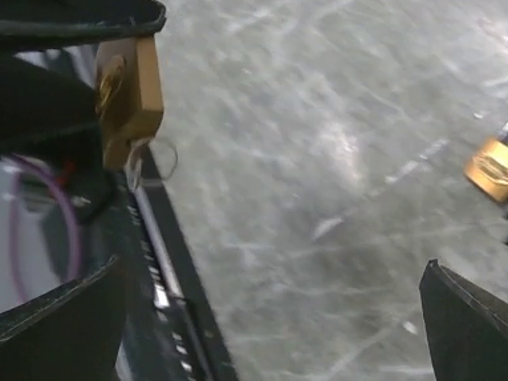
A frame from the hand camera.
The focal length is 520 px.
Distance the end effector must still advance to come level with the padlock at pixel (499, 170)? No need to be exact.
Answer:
~12 cm
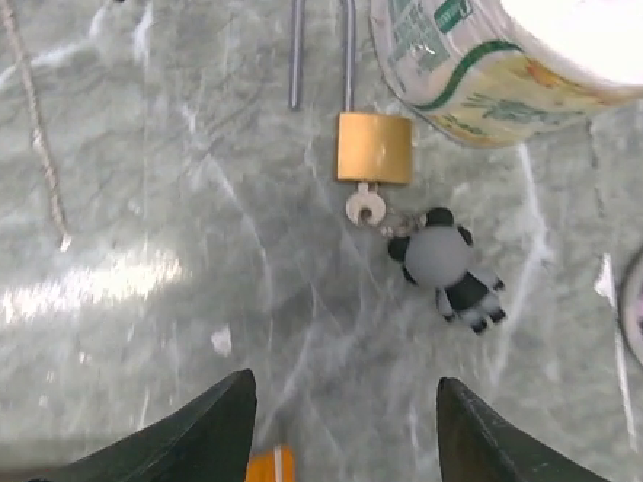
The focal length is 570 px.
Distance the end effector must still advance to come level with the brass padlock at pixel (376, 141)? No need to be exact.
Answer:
~11 cm
